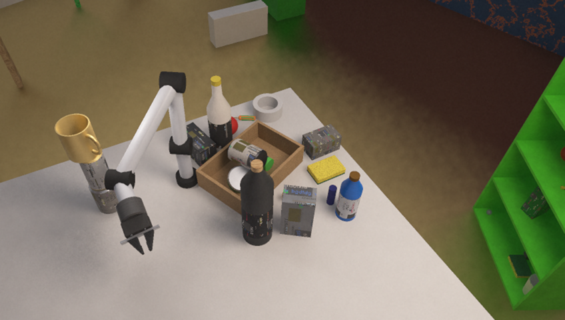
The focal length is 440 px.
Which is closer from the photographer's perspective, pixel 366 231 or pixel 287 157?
pixel 366 231

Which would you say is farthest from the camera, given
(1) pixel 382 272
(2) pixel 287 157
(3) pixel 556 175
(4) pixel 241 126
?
(3) pixel 556 175

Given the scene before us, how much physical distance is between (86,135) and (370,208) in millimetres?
845

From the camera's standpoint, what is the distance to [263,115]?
1592mm

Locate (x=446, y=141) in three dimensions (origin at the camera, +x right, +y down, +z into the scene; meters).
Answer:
(0.992, -0.115, 2.652)

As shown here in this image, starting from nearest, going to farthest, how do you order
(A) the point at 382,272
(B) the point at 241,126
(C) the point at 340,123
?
(A) the point at 382,272 → (B) the point at 241,126 → (C) the point at 340,123

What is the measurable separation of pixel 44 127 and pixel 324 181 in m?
1.962

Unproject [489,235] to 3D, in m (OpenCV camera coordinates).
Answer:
(1.039, 0.376, 2.196)

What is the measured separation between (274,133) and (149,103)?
1554mm

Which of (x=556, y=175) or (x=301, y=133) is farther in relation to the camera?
(x=556, y=175)

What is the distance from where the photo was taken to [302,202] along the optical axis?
1183 mm

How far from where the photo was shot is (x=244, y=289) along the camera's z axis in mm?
1179

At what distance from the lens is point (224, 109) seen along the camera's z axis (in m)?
1.359

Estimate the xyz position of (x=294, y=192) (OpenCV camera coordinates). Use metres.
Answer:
(0.032, 0.089, 1.205)

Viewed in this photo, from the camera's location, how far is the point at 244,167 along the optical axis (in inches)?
53.71

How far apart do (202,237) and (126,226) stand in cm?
29.0

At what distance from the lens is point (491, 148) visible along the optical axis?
2.625 metres

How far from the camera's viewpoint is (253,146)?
135.5 centimetres

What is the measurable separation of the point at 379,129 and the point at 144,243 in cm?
180.3

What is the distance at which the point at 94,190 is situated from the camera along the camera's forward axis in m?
1.246

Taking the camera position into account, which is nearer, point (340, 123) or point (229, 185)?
point (229, 185)

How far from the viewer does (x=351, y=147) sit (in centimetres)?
258.5

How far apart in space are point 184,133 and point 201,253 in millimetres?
347
